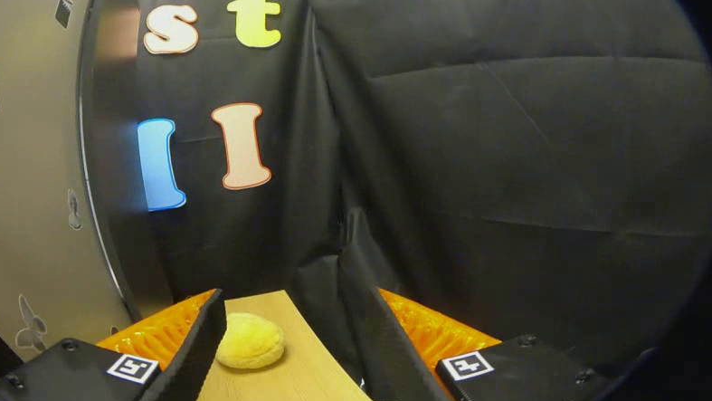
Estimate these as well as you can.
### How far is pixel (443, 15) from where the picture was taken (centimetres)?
Approx. 55.7 centimetres

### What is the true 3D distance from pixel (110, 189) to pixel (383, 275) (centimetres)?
Approx. 82.7 centimetres

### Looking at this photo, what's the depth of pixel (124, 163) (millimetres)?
Approx. 376 millimetres

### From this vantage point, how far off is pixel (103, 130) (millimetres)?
Approx. 266 millimetres

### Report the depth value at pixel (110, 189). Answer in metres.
Approx. 0.291 metres

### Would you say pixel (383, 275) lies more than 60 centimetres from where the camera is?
Yes

